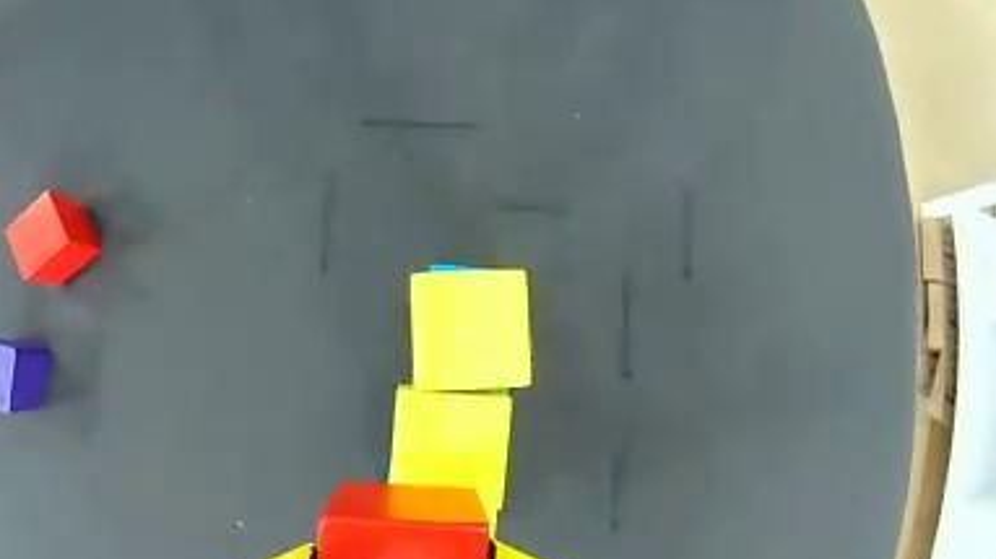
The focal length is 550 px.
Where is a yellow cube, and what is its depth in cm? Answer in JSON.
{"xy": [469, 315], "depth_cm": 13.9}
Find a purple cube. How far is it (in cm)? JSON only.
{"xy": [6, 367], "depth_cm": 19.4}
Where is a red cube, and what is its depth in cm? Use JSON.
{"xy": [53, 232], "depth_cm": 19.6}
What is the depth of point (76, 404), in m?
0.225
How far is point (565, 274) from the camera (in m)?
0.228
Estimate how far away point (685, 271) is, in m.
0.228
